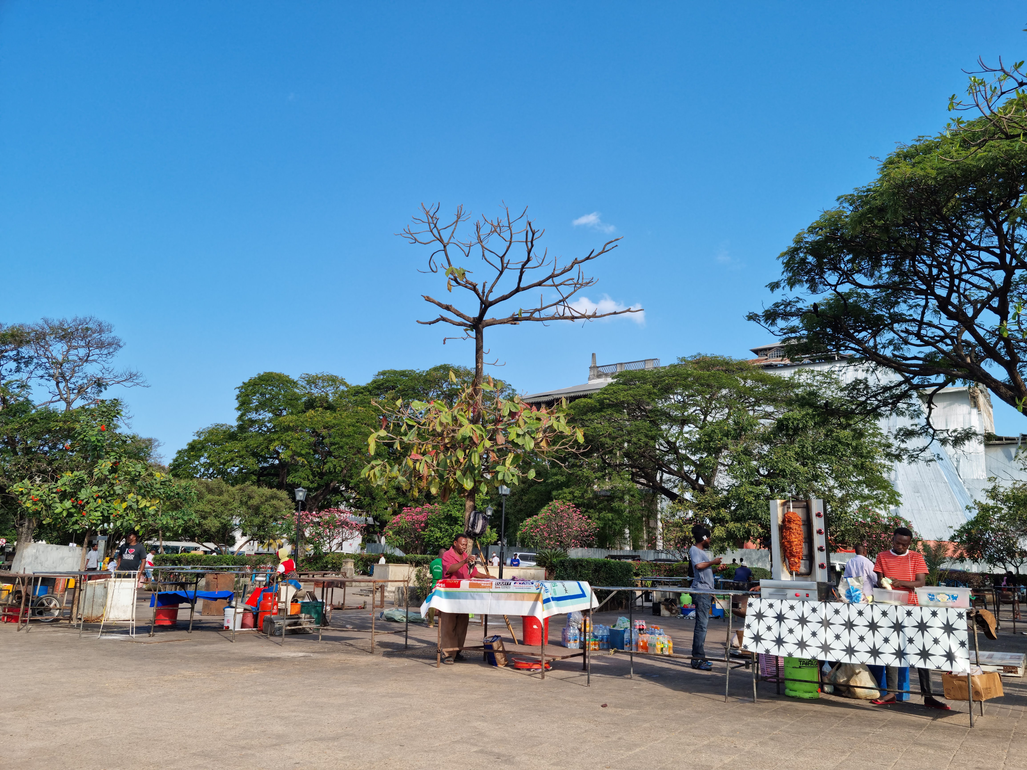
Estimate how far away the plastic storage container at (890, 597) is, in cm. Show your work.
Edge pixels: (872, 594), (908, 598)
Physical size: about 35.2 cm
Size in the image = sqrt((908 - 872)^2 + (598 - 594)^2) = 36 px
Focal length: about 760 px
Depth = focal length * physical size / size in the image = 760 * 35.2 / 36 = 743.1 cm
